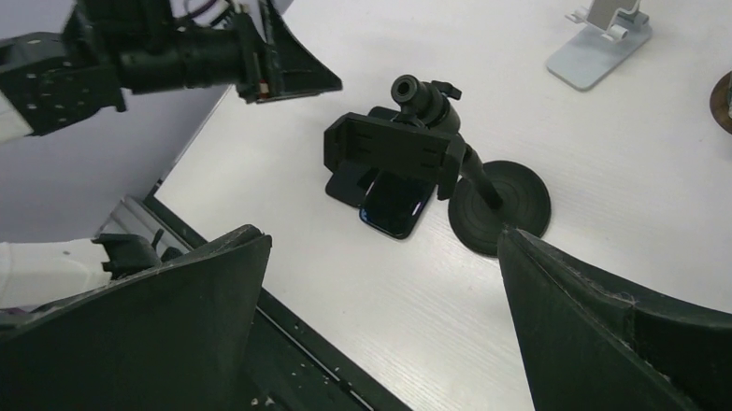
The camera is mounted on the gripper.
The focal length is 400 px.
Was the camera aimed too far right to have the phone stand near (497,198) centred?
no
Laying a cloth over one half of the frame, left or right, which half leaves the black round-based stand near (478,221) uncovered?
left
